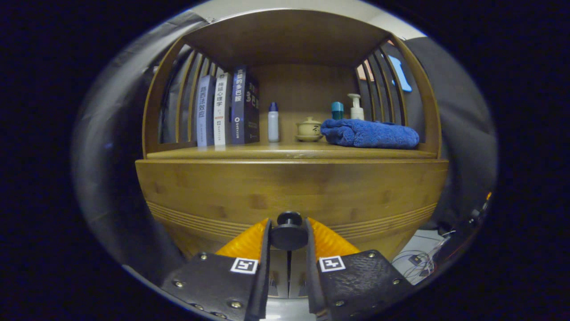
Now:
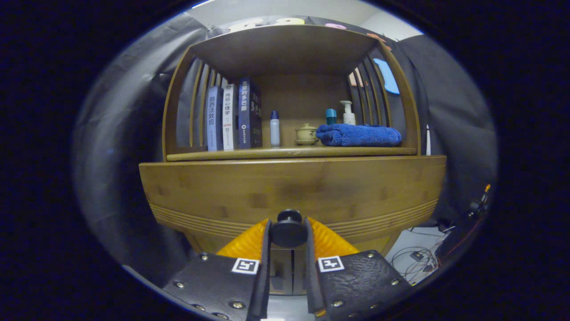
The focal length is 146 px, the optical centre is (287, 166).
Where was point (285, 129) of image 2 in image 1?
[285, 123]
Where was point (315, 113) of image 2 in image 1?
[320, 106]
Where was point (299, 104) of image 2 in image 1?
[301, 99]
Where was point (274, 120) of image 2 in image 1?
[272, 113]
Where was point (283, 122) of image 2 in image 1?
[282, 115]
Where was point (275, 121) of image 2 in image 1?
[274, 114]
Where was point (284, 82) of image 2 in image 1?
[286, 77]
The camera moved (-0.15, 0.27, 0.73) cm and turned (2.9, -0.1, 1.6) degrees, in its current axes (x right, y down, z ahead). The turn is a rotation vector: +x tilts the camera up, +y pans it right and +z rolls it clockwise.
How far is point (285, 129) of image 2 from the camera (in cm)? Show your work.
In image 1: (285, 123)
Lens distortion: too large to triangulate
Estimated depth ~ 55.2 cm
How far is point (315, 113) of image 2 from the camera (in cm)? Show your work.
In image 1: (320, 106)
Lens distortion: too large to triangulate
Estimated depth ~ 53.9 cm
